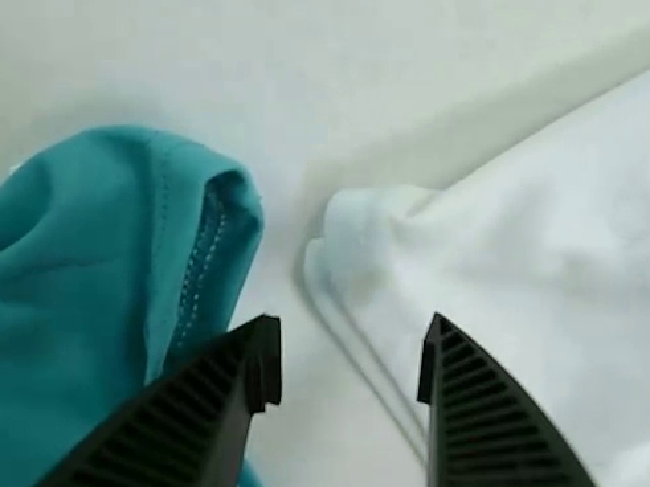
- What's the depth of the teal shirt located at (56, 290) in this frame? A rough figure will do. Tell me briefly.
- Depth: 14 centimetres.
- Give me the range from the camera to the surface at (332, 136). A rough figure will do. Answer in a sentence.
- It's roughly 14 centimetres from the lens.
- Is the surface at (340, 168) more distant from the camera than 8.6 centimetres? Answer yes or no.
- yes
- is the surface at (493, 401) behind the surface at (35, 350) depth-wise
Answer yes or no.
- no
- Need depth of the surface at (343, 414) from the camera. A rough figure will do. Tell me briefly.
- Somewhere near 17 centimetres.
- Tell me how far it is between the surface at (33, 196) and the teal shirt located at (56, 290). A rough figure will do. Tell me briefly.
- Estimated: 2 centimetres.
- So which is further, the surface at (33, 196) or the surface at (185, 381)? Answer in a sentence.
- The surface at (33, 196) sits farther back.
